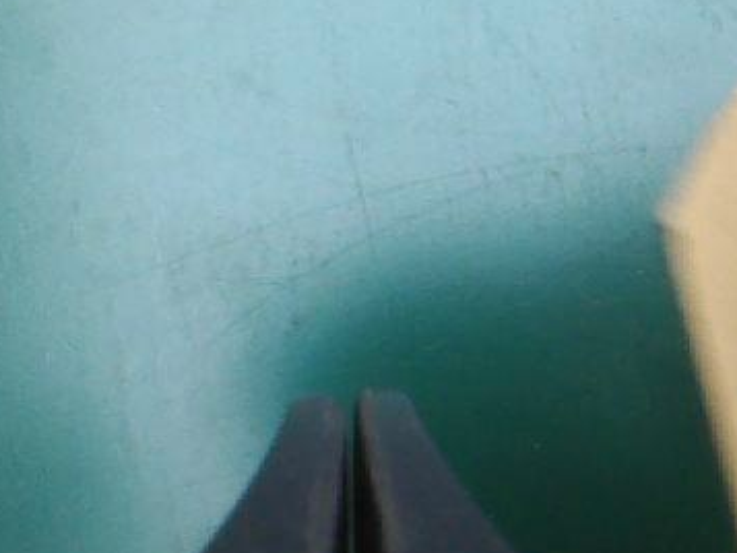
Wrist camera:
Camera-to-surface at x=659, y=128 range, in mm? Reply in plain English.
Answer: The z-distance from the camera to the surface at x=659, y=128 is 378 millimetres.
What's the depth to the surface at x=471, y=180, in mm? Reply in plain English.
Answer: The range from the camera to the surface at x=471, y=180 is 350 millimetres.
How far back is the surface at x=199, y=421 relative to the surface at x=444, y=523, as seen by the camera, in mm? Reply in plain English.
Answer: The depth gap between the surface at x=444, y=523 and the farther surface at x=199, y=421 is 220 millimetres.
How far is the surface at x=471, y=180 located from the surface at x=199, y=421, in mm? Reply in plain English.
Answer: The direct distance between the surface at x=471, y=180 and the surface at x=199, y=421 works out to 122 millimetres.
